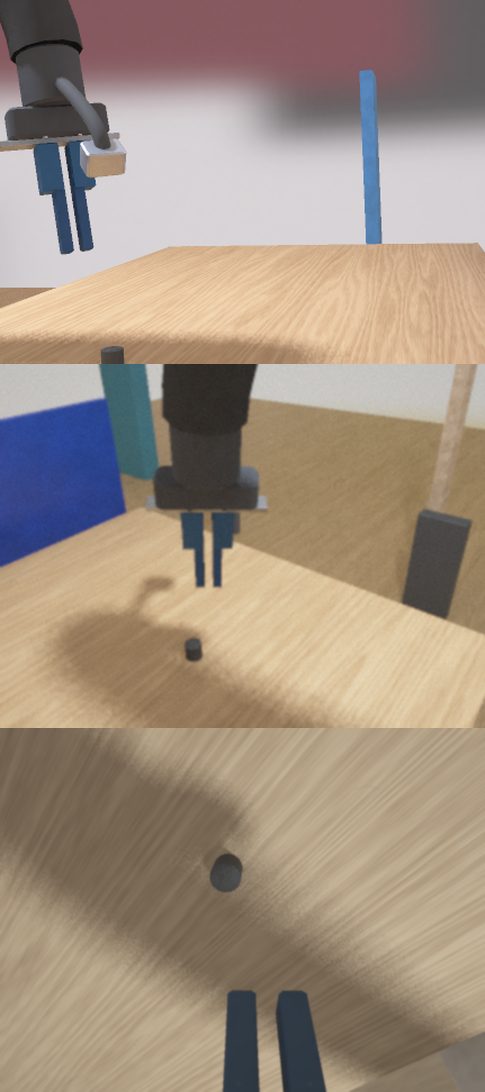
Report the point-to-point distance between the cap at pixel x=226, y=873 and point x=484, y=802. Around 0.178 m.
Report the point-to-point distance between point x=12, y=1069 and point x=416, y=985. Around 0.517 m.
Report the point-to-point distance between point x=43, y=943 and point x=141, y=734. Around 0.211 m.
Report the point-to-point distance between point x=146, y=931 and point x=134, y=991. Around 0.082 m.
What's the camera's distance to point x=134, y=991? Around 0.286 m.
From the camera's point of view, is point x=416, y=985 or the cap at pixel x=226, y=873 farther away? Farther: point x=416, y=985
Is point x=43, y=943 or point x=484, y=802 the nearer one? Point x=484, y=802 is nearer.
